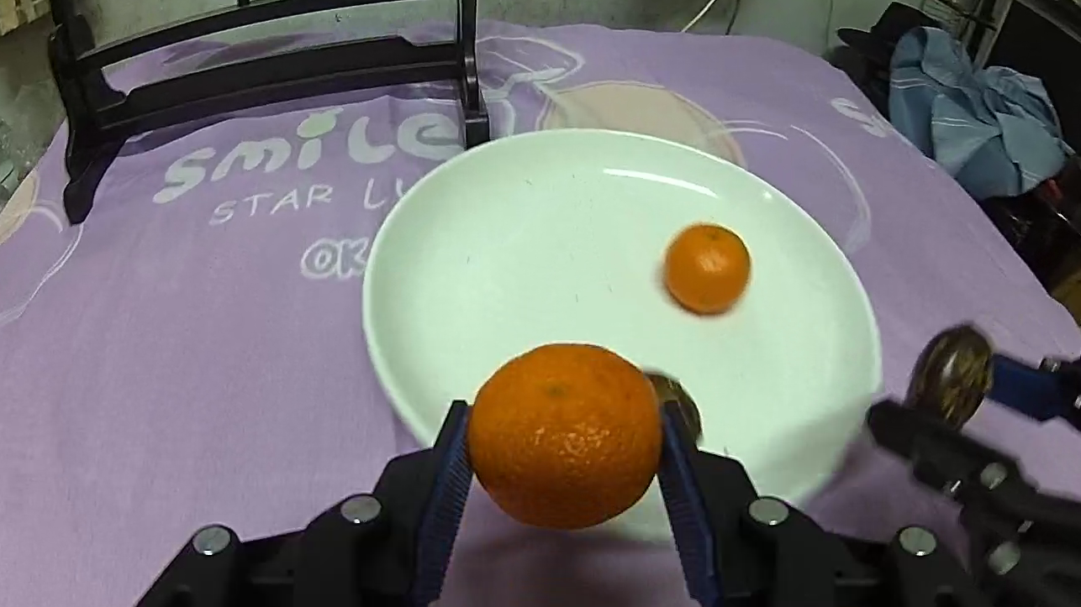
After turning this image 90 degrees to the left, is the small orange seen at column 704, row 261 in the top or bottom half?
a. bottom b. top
b
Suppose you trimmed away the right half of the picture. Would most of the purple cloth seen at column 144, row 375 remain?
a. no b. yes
b
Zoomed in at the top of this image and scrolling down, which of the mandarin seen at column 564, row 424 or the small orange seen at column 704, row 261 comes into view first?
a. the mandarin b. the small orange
b
